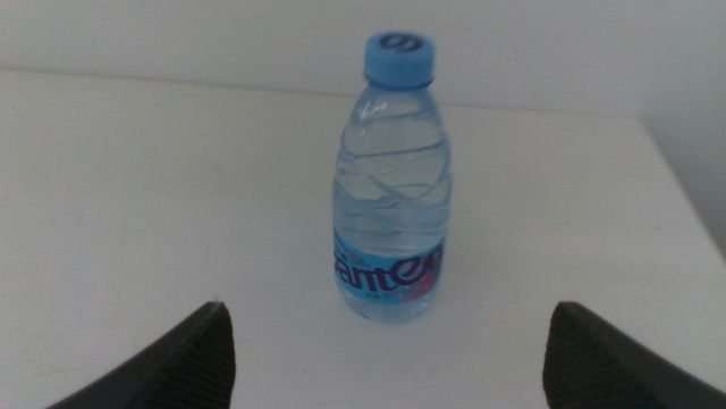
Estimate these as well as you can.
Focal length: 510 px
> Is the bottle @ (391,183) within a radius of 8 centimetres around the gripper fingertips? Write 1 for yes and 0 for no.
0
